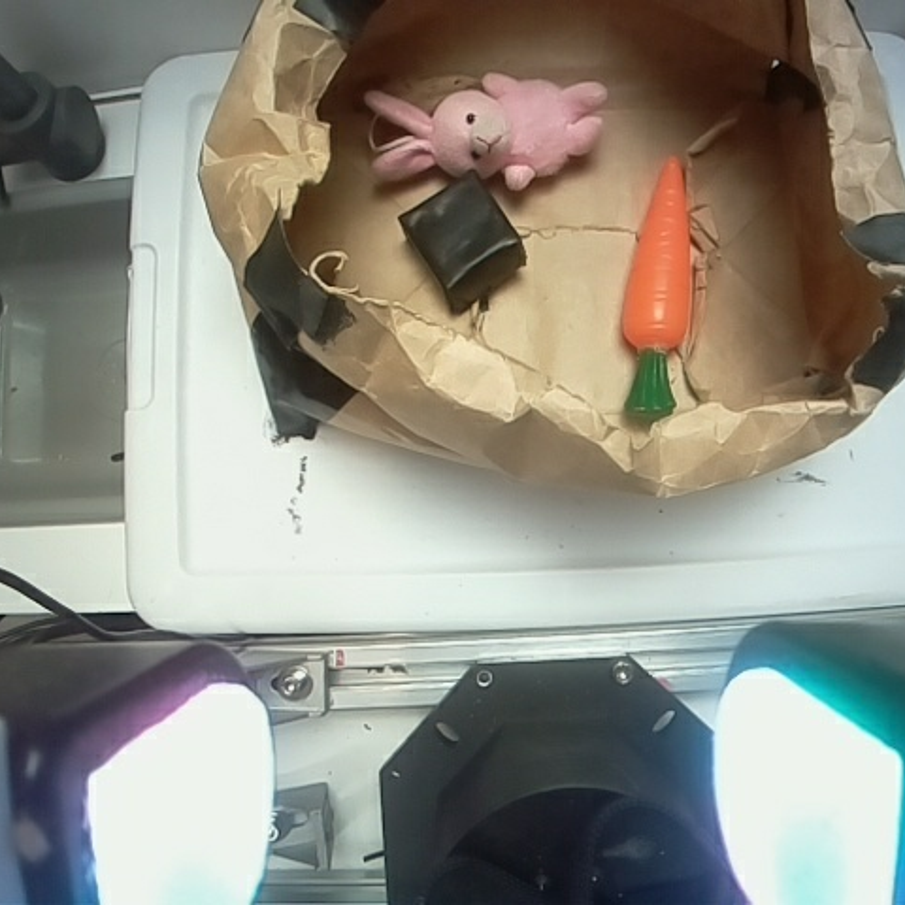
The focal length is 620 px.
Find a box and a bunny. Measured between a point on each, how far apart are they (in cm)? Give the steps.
Box: pixel (460, 244), depth ≈ 27.1 cm
Bunny: pixel (494, 129), depth ≈ 27.0 cm
Gap in the image plane ≈ 5.4 cm
Depth gap = 27.1 − 27.0 = 0.1 cm
Straight-line distance = √(gap in the image plane² + depth gap²) = √(5.4² + 0.1²) = 5.4 cm
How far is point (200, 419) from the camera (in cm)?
29.9
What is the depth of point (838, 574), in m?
0.290
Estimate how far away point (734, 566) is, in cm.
29.0
